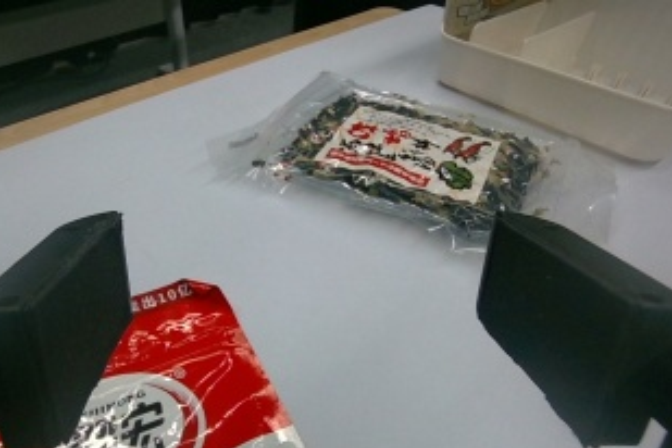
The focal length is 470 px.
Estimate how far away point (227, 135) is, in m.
0.38
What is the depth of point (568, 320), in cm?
8.0
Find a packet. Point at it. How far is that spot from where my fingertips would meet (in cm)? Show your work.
Where the fingertips would meet: at (296, 240), depth ≈ 10.8 cm
Packet: at (438, 168), depth ≈ 34.1 cm
Forward = object depth - fingertip depth = 34.1 - 10.8 = 23.3 cm
Right of the fingertips ≈ 11.3 cm
Down from the fingertips ≈ -6.3 cm
Straight-line distance = √(forward² + right² + down²) = √(23.3² + 11.3² + (-6.3)²) = 26.7 cm
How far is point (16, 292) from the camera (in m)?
0.07
